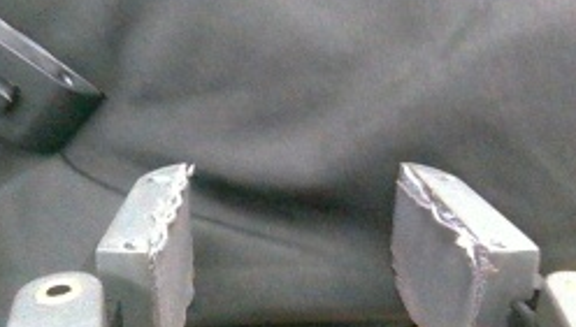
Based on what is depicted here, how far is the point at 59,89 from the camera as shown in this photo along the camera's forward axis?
109mm

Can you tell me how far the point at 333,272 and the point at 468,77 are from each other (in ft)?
0.169

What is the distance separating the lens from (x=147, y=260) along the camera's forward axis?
64 millimetres

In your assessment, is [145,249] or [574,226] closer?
[145,249]

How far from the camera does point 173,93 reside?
0.397 feet

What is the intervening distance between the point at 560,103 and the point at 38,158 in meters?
0.122

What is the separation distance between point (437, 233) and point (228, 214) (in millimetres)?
54

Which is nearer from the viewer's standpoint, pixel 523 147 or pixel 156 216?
pixel 156 216

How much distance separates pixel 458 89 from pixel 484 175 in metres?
0.020

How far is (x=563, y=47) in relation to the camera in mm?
116

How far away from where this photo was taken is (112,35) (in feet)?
0.418

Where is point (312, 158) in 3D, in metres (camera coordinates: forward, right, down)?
(0.114, 0.005, -0.001)

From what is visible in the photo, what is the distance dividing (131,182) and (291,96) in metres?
0.043

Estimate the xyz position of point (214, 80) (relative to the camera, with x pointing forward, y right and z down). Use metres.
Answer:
(0.120, -0.018, -0.020)

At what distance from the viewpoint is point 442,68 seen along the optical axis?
0.115 meters

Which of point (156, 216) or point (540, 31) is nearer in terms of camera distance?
point (156, 216)

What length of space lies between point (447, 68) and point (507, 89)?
0.014 metres

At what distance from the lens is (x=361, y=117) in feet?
0.381

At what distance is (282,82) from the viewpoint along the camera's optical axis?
119mm

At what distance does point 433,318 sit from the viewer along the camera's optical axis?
80 millimetres

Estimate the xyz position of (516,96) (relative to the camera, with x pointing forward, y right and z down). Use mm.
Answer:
(114, 50, -15)
